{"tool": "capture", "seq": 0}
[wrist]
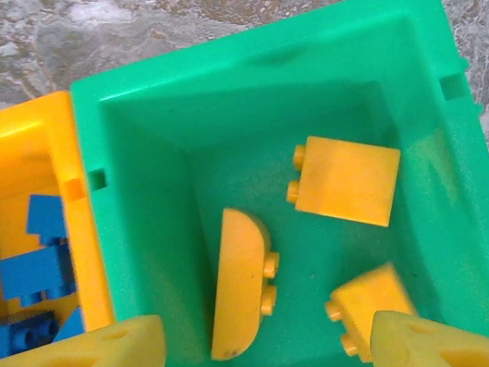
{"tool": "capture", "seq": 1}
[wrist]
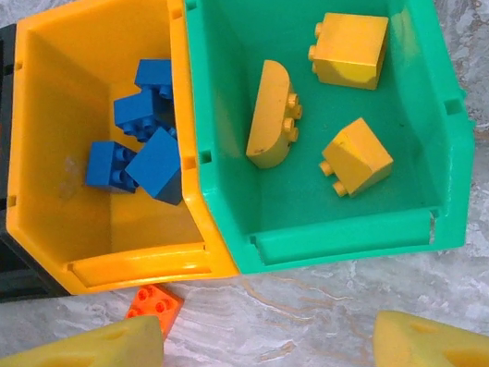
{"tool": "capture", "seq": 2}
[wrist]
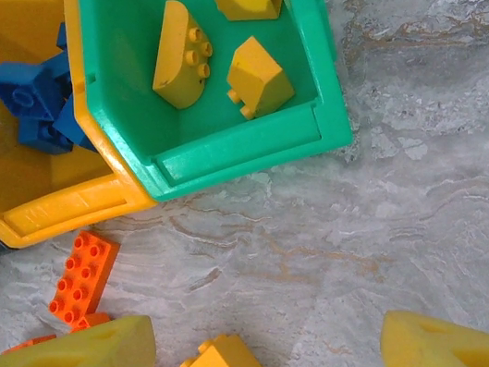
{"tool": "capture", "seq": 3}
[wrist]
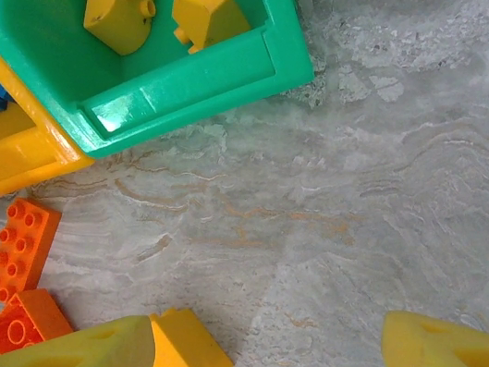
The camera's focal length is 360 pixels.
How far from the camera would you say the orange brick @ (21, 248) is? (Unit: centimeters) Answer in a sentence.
The z-distance from the camera to the orange brick @ (21, 248) is 22.6 centimeters.
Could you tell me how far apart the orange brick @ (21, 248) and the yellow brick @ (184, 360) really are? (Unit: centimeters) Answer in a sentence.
Measured point to point, the orange brick @ (21, 248) and the yellow brick @ (184, 360) are 13.7 centimeters apart.
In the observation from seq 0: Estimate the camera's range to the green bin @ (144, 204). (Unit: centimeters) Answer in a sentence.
In camera coordinates, the green bin @ (144, 204) has a depth of 13.0 centimeters.
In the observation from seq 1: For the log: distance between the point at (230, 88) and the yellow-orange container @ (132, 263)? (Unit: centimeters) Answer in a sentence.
A straight line from the point at (230, 88) to the yellow-orange container @ (132, 263) would be 12.1 centimeters long.
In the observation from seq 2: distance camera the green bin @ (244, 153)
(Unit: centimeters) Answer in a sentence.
The depth of the green bin @ (244, 153) is 19.6 centimeters.
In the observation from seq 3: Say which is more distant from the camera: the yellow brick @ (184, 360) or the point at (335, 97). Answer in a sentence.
Comparing how far the yellow brick @ (184, 360) and the point at (335, 97) are from the camera, the farther is the point at (335, 97).
